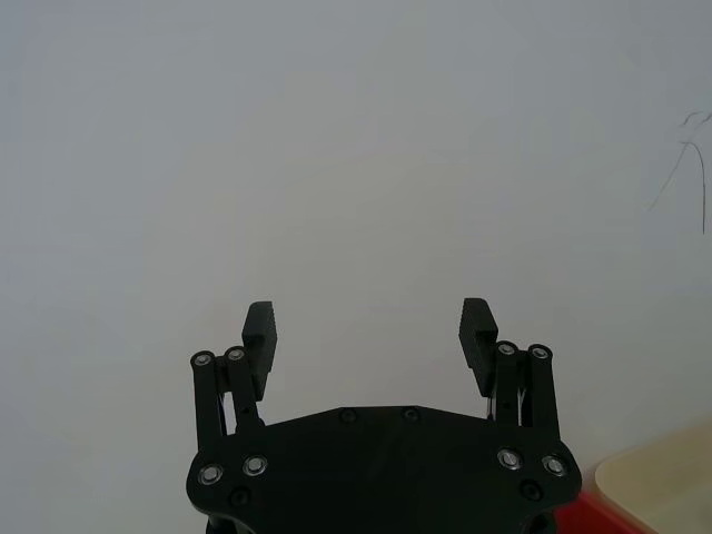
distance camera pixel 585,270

The camera is 47.5 cm from pixel 585,270.

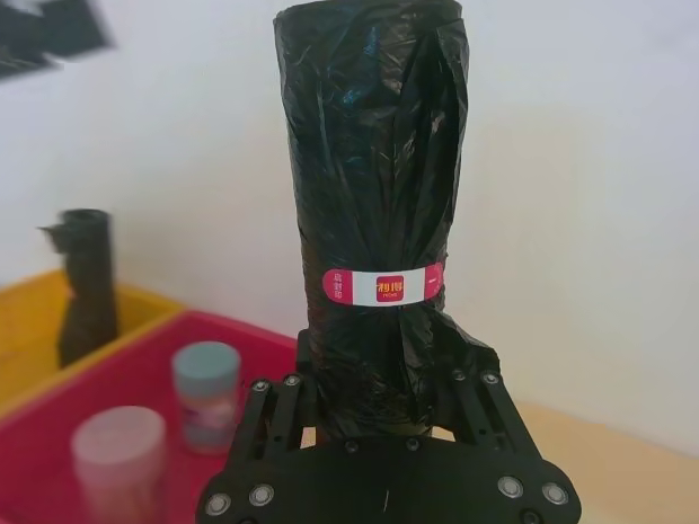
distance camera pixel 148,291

The camera is 47.6 cm from pixel 148,291.

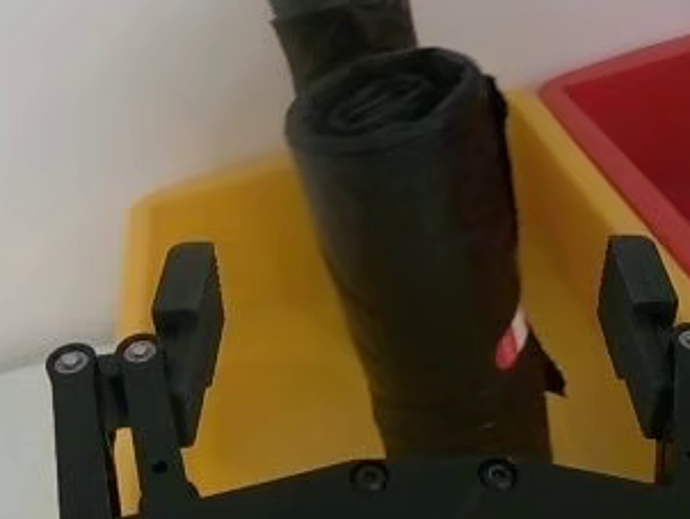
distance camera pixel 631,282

The camera is 16.4 cm from pixel 631,282.

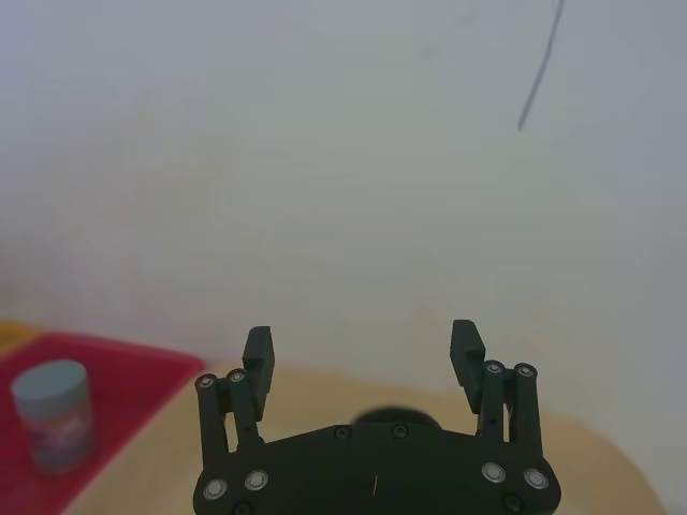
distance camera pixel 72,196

The camera is 38.0 cm from pixel 72,196.

